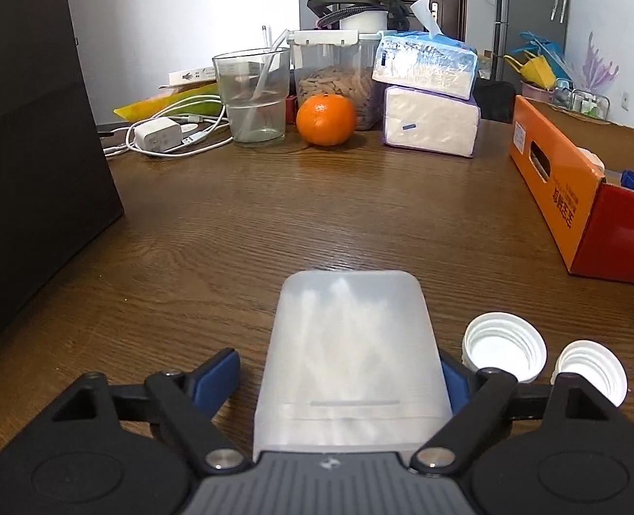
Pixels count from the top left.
Input: i need the depth for the surface at (556, 183)
Give it in cm.
Output: The depth is 22.5 cm.
Input: Between the surface at (477, 41) and the surface at (502, 255), which is at greater depth?
Output: The farther one is the surface at (477, 41).
Input: Along the viewing direction, how far away is the surface at (581, 270)? Give it in cm.
Output: 19.5 cm.
Input: Camera-wise, the surface at (503, 26) or the surface at (29, 219), which is closer?
Output: The surface at (29, 219), by the look of it.
Input: Roughly how far is the surface at (502, 255) from the surface at (503, 26) in the actual scene? Give it in cm.
Output: Estimated: 289.9 cm.
